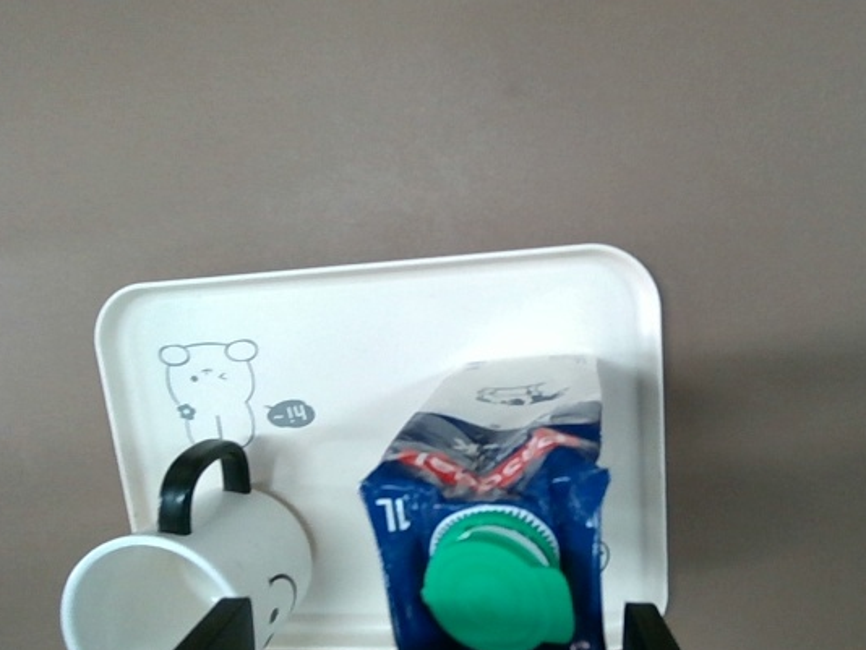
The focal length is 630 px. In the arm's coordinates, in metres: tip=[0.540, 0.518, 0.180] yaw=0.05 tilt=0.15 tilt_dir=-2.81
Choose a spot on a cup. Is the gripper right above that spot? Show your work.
Cup: pixel (137, 594)
Where the gripper would land: (444, 618)
Error right in the picture ≈ -0.195 m
Error up in the picture ≈ -0.071 m (measured in the arm's xy plane; from this camera angle, the point appears above the landing spot)
Picture right, in the arm's axes = (cos(yaw), sin(yaw)) = (cos(0.05), sin(0.05)) = (0.999, 0.050)
Picture up, in the arm's axes = (-sin(yaw), cos(yaw)) = (-0.050, 0.999)
Move = error right × picture right + error up × picture up = -0.195 × (0.999, 0.050) + (-0.071) × (-0.050, 0.999) = (-0.191, -0.081) m
New position = tip + move = (0.540, 0.518) + (-0.191, -0.081) = (0.349, 0.437) m
Distance to move = √((-0.191)² + (-0.081)²) = 0.207 m
Lined up (within 0.02 m)? 0.207 ≥ 0.02, so no
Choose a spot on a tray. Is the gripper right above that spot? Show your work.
Tray: pixel (313, 362)
Where the gripper would land: (444, 618)
Error right in the picture ≈ -0.108 m
Error up in the picture ≈ 0.046 m
Picture right, in the arm's axes = (cos(yaw), sin(yaw)) = (cos(0.05), sin(0.05)) = (0.999, 0.050)
Picture up, in the arm's axes = (-sin(yaw), cos(yaw)) = (-0.050, 0.999)
Move = error right × picture right + error up × picture up = -0.108 × (0.999, 0.050) + 0.046 × (-0.050, 0.999) = (-0.110, 0.041) m
New position = tip + move = (0.540, 0.518) + (-0.110, 0.041) = (0.430, 0.559) m
Distance to move = √((-0.110)² + 0.041²) = 0.117 m
Lined up (within 0.02 m)? 0.117 ≥ 0.02, so no
